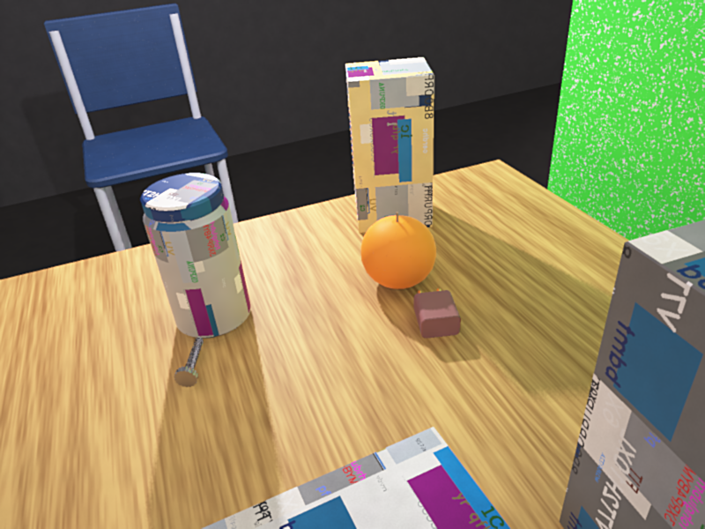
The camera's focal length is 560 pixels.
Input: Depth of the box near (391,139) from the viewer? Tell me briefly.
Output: It's roughly 0.605 meters from the lens.
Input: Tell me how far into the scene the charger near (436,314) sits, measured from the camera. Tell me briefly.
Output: It's roughly 0.499 meters from the lens.
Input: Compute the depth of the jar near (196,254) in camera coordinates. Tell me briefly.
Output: The camera is 0.472 meters from the jar near (196,254).
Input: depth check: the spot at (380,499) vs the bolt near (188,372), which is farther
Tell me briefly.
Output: The more distant is the bolt near (188,372).
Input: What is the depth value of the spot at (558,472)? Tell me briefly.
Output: About 0.386 meters from the camera.
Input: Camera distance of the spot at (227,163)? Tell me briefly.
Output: 2.903 meters, roughly.
